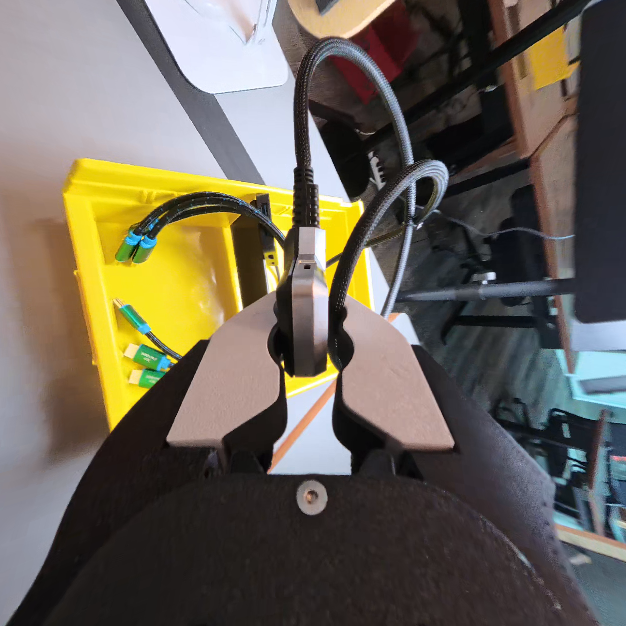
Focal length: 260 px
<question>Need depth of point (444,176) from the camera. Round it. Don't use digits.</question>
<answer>Thirteen centimetres.</answer>
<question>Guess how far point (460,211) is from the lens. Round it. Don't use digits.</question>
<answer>Two hundred twenty-eight centimetres.</answer>
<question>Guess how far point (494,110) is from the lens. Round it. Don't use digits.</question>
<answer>One hundred eight centimetres.</answer>
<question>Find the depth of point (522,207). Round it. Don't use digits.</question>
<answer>One hundred twenty-two centimetres.</answer>
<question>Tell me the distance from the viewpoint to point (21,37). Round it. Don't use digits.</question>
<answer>Twenty-three centimetres.</answer>
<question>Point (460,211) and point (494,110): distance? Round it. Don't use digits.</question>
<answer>One hundred thirty-two centimetres.</answer>
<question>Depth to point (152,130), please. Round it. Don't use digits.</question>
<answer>Twenty-nine centimetres.</answer>
